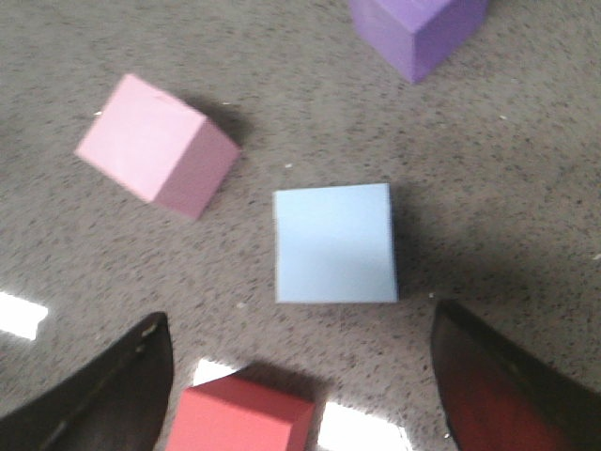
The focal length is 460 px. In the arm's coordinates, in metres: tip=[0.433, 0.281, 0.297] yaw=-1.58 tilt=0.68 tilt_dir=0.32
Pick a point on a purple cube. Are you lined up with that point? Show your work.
Purple cube: at (414, 33)
Going straight down, the gripper lands at: (383, 343)
Gap right in the image ~ 0.035 m
Gap up in the image ~ 0.157 m
Image right, in the arm's axes = (cos(yaw), sin(yaw)) = (cos(-1.58), sin(-1.58)) = (-0.009, -1.000)
Image up, in the arm's axes = (-sin(yaw), cos(yaw)) = (1.000, -0.009)
Move = gap right * image right + gap up * image up = 0.035 * (-0.009, -1.000) + 0.157 * (1.000, -0.009) = (0.157, -0.036) m
Goal = tip + move = (0.433, 0.281) + (0.157, -0.036) = (0.590, 0.245) m
Distance to move = sqrt(0.157**2 + (-0.036)**2) = 0.161 m
Lined up (within 0.02 m)? 0.161 >= 0.02, so no
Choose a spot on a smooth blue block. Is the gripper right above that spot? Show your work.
Smooth blue block: at (334, 230)
Going straight down, the gripper lands at: (383, 343)
Gap right in the image ~ -0.013 m
Gap up in the image ~ 0.054 m
Image right, in the arm's axes = (cos(yaw), sin(yaw)) = (cos(-1.58), sin(-1.58)) = (-0.009, -1.000)
Image up, in the arm's axes = (-sin(yaw), cos(yaw)) = (1.000, -0.009)
Move = gap right * image right + gap up * image up = -0.013 * (-0.009, -1.000) + 0.054 * (1.000, -0.009) = (0.054, 0.013) m
Goal = tip + move = (0.433, 0.281) + (0.054, 0.013) = (0.487, 0.294) m
Distance to move = sqrt(0.054**2 + 0.013**2) = 0.056 m
Lined up (within 0.02 m)? 0.056 >= 0.02, so no
